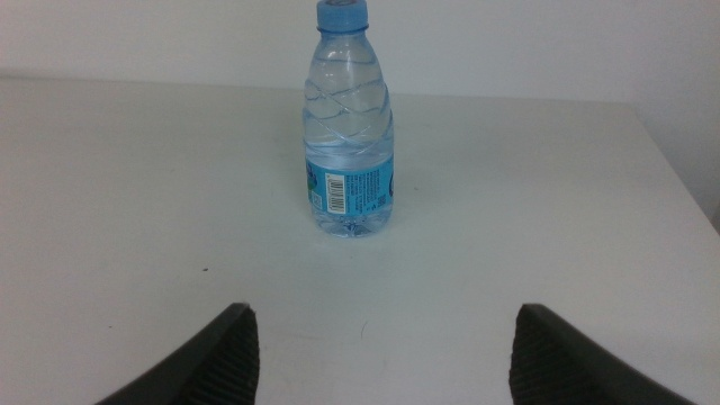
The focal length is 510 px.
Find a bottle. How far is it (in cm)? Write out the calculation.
Location: (345, 111)
Opposite edges: (303, 118), (392, 118)
Size in pixels = 392 - 303 = 89 px
Real size ≈ 6.1 cm
Depth = focal length × real size / size in pixels = 510 × 6.1 / 89 = 35.0 cm
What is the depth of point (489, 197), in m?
0.445
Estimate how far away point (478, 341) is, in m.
0.312
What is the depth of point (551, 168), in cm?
48.7
